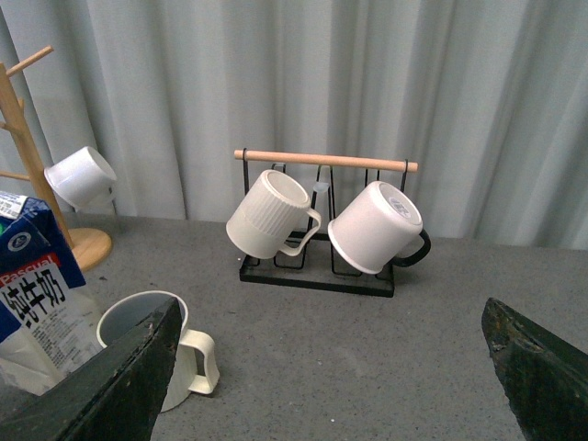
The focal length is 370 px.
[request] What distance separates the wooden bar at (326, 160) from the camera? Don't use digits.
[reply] four hundred ninety-six millimetres
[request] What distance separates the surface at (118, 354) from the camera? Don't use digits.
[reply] seventy-five millimetres
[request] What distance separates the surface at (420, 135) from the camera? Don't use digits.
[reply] six hundred twenty-two millimetres
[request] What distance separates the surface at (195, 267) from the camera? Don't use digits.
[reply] five hundred seventy-five millimetres
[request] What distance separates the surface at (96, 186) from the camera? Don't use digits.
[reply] five hundred thirty-four millimetres
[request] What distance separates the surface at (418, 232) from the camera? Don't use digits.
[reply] four hundred forty millimetres
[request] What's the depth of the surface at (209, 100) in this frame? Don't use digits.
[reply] five hundred ninety-one millimetres
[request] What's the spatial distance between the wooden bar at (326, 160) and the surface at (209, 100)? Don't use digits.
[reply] two hundred thirty-five millimetres
